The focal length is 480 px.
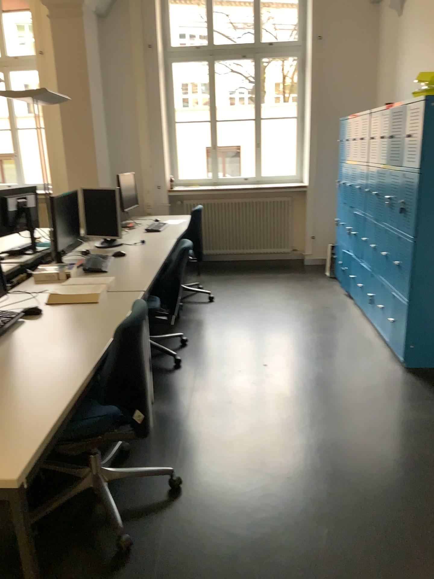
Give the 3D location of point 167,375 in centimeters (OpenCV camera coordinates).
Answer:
(-33, 62, 325)

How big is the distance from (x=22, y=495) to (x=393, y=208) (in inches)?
109

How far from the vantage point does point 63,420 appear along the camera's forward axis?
6.03 ft

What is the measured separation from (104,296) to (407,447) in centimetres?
174

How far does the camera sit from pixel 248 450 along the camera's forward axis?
2445 millimetres

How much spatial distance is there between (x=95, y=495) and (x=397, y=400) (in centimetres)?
180

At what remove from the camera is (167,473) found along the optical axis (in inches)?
88.3

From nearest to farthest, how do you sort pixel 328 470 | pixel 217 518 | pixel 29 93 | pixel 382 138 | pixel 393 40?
1. pixel 217 518
2. pixel 328 470
3. pixel 382 138
4. pixel 29 93
5. pixel 393 40

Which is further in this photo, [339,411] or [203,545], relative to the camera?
[339,411]

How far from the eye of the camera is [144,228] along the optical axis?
4.84 metres

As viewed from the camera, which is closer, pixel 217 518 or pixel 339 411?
pixel 217 518

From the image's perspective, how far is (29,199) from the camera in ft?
13.1

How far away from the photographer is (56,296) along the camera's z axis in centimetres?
257

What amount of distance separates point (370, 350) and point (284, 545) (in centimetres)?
200

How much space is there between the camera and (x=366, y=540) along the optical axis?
6.13 ft

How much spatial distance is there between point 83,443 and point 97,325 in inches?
19.7

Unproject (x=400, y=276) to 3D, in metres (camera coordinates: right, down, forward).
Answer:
(1.20, -0.05, 3.14)

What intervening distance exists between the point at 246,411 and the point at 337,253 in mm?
2478

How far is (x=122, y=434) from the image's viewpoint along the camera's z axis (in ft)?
6.73

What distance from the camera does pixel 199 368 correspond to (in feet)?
11.0

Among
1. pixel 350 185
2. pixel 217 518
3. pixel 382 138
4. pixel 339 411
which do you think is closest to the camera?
pixel 217 518

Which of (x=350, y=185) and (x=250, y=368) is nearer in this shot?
(x=250, y=368)

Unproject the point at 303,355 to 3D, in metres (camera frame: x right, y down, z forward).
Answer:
(0.64, 0.53, 3.54)
